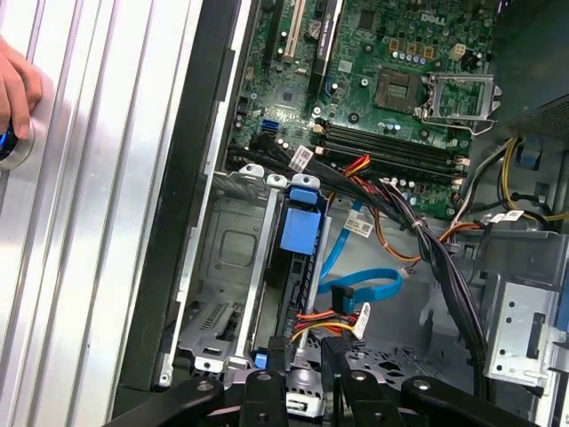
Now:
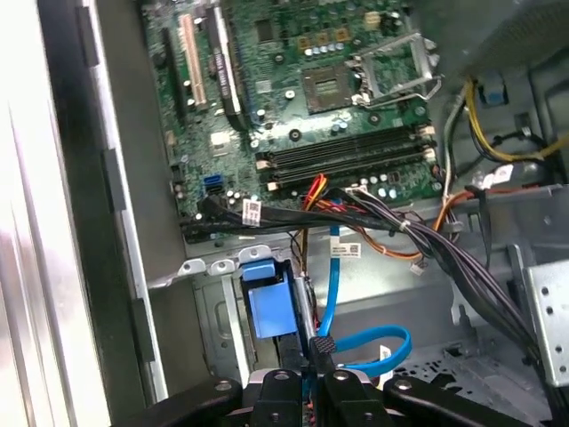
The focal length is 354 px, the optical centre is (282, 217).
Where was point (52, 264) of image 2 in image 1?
[99, 137]
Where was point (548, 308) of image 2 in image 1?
[509, 318]
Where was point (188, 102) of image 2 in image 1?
[278, 51]
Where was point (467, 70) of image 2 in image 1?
[517, 125]
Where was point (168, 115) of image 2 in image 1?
[255, 54]
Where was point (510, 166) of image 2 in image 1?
[521, 212]
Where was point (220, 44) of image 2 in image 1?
[334, 12]
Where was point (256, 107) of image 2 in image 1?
[332, 80]
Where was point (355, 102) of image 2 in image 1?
[414, 113]
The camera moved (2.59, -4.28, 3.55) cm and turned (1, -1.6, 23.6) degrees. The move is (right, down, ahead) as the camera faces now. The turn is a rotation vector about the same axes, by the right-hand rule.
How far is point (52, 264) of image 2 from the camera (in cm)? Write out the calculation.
In image 1: (99, 137)
Lens distortion: small
Corrected for the turn = (99, 137) rotated by (-1, 1.6, -23.6) degrees = (96, 221)
Disparity in x = 96 - 52 = 44 px
Pixels from centre = 96 - 282 = -186 px
Depth = (focal length · move right - pixels from centre · move ahead) / disparity = (354 · 2.59 - (-186) · 3.55) / 44 = (916.86 - (-660.3)) / 44 = 1577.16 / 44 = 35.8 cm
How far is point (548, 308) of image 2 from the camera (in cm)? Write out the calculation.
In image 1: (509, 318)
Lens distortion: small
Corrected for the turn = (509, 318) rotated by (-1, 1.6, -23.6) degrees = (547, 223)
Disparity in y = 223 - 308 = -85 px
Pixels from centre = 223 - 217 = 6 px
Depth = (focal length · move down - pixels from centre · move ahead) / disparity = (354 · (-4.28) - 6 · 3.55) / (-85) = (-1515.12 - 21.3) / (-85) = -1536.42 / (-85) = 18.1 cm
